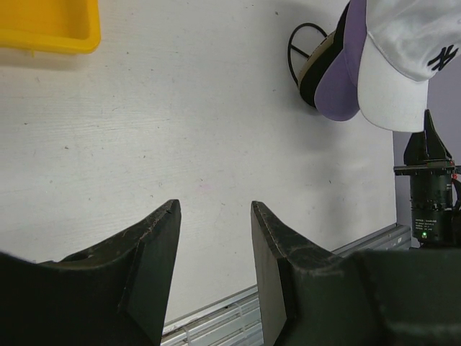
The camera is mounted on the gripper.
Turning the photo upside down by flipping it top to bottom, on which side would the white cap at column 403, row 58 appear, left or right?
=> right
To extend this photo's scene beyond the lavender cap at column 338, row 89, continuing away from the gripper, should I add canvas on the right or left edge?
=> right
